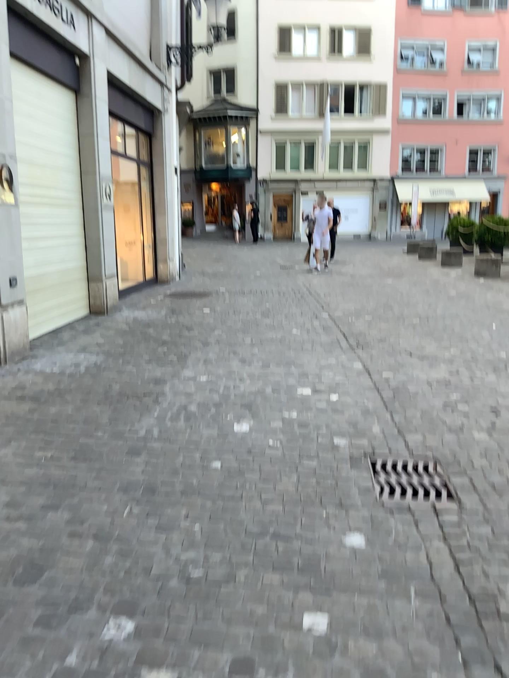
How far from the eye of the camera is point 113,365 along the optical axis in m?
4.83

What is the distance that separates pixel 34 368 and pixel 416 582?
12.0 feet

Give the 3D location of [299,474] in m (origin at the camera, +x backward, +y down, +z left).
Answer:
(-2.97, 0.75, -0.24)

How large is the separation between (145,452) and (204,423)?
0.56 m

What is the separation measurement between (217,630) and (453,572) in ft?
3.07

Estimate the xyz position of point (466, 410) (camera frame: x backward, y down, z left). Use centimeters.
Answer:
(-392, 55, -148)

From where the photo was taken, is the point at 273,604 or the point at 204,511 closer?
the point at 273,604

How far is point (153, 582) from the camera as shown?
202 centimetres

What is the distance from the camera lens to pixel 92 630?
177 cm

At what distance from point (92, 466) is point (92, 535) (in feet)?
2.20

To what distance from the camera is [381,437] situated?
3.50 metres

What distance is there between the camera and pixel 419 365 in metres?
4.98

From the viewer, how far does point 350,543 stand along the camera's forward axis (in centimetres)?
232

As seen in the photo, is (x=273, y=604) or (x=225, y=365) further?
(x=225, y=365)

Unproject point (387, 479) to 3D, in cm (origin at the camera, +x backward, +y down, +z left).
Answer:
(-293, 77, -69)

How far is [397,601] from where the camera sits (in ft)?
6.43

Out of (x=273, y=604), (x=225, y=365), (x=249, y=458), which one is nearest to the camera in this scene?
(x=273, y=604)

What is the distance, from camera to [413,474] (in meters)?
2.99

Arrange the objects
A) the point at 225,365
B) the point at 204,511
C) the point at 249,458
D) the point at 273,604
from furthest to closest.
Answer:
the point at 225,365, the point at 249,458, the point at 204,511, the point at 273,604

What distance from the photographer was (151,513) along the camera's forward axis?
8.22 ft

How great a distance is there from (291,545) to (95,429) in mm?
1656

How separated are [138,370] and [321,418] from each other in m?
1.71
